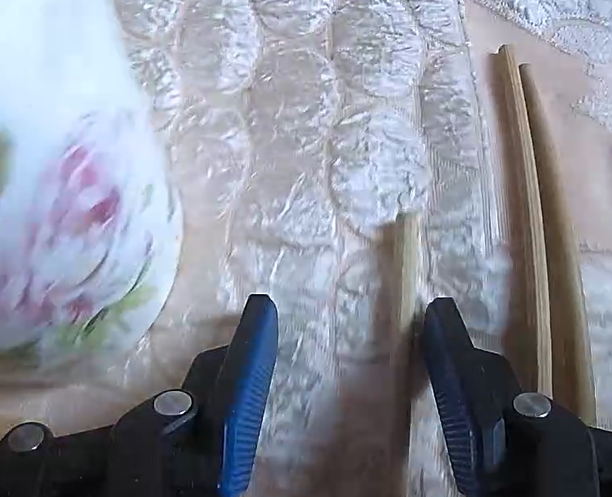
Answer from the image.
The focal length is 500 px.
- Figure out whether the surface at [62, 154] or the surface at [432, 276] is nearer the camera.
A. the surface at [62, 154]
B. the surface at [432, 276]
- A
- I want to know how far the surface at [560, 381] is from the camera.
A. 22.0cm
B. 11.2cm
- B
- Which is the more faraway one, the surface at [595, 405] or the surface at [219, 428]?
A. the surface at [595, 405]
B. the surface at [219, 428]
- A
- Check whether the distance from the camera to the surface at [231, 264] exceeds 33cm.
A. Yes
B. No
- B
